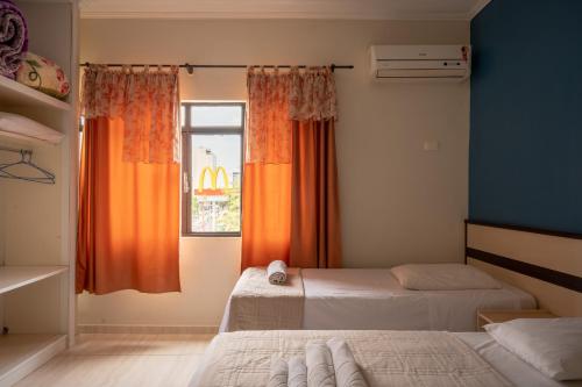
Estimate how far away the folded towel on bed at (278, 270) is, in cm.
242.2
